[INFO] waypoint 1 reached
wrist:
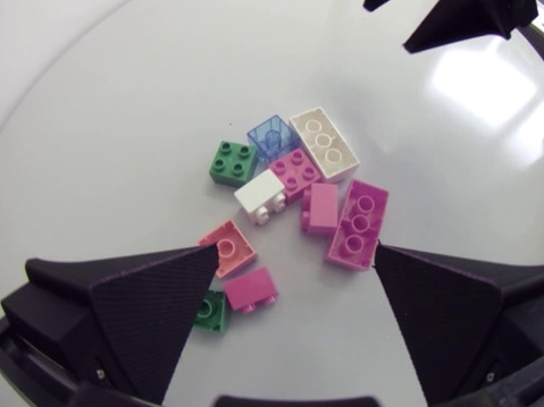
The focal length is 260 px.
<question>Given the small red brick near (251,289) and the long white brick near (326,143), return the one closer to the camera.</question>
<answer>The small red brick is closer to the camera.</answer>
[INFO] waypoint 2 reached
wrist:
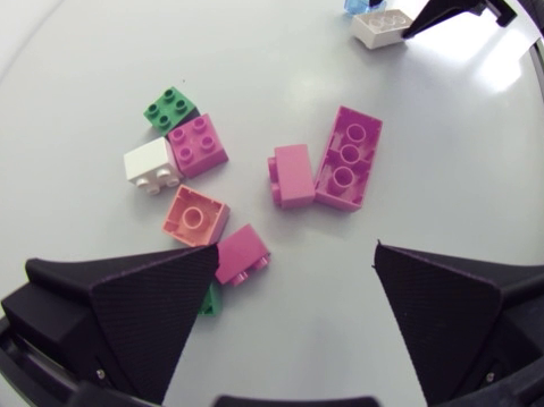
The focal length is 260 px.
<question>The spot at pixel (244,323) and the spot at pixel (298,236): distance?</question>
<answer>It's about 6.8 cm.</answer>
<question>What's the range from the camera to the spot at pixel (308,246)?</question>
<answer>That's 16.4 cm.</answer>
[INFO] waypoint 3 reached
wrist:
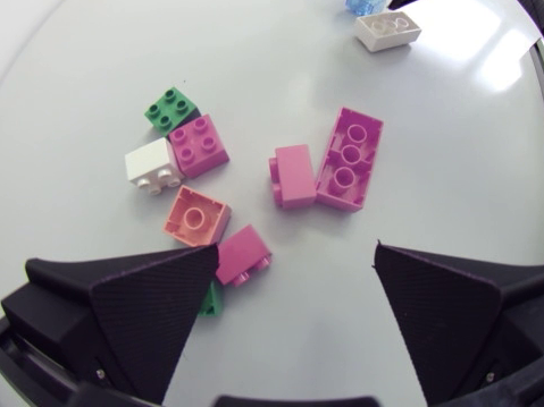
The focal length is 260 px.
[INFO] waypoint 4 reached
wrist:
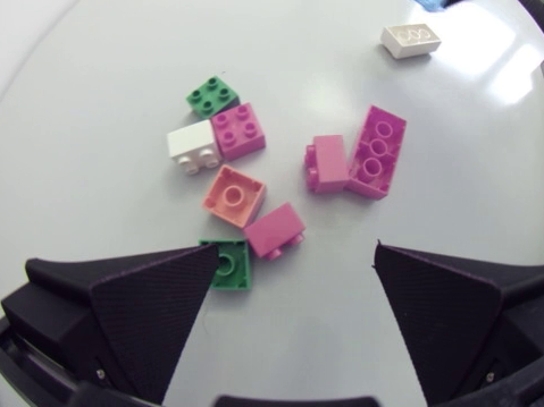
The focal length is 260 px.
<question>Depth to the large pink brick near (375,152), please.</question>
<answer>Looks like 17.3 cm.</answer>
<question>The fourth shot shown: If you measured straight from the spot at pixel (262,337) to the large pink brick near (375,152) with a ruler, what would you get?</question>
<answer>About 15.4 cm, straight-line.</answer>
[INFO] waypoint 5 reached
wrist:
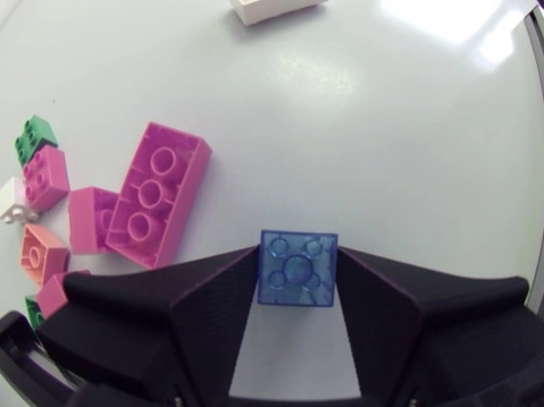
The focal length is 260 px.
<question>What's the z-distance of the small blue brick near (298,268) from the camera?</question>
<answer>I'd say 9.8 cm.</answer>
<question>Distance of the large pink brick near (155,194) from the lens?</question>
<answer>About 11.2 cm from the camera.</answer>
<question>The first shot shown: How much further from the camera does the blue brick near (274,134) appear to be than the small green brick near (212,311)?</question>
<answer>By about 4.3 cm.</answer>
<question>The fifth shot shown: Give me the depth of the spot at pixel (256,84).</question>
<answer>Maybe 13.4 cm.</answer>
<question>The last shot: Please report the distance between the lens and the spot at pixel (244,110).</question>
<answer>Depth: 13.3 cm.</answer>
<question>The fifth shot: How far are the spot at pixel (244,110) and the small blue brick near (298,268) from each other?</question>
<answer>I'd say 8.7 cm.</answer>
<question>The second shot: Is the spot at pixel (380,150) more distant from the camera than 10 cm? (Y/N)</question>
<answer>Y</answer>
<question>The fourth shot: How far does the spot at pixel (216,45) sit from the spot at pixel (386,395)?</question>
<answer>34.8 cm</answer>
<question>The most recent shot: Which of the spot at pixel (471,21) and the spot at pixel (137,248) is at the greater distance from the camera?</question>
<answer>The spot at pixel (471,21) is further.</answer>
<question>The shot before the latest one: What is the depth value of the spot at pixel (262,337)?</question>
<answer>Around 16.2 cm.</answer>
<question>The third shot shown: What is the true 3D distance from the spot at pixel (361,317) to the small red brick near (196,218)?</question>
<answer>Best guess: 12.5 cm.</answer>
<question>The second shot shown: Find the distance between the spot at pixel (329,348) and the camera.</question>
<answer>It's 15.0 cm away.</answer>
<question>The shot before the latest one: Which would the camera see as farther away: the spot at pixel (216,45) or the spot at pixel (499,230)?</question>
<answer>The spot at pixel (216,45) is deeper.</answer>
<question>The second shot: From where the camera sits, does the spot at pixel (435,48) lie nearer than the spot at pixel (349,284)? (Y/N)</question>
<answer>N</answer>
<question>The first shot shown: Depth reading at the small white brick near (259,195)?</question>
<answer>The camera is 18.0 cm from the small white brick near (259,195).</answer>
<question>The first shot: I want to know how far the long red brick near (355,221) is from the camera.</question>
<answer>Estimated at 18.3 cm.</answer>
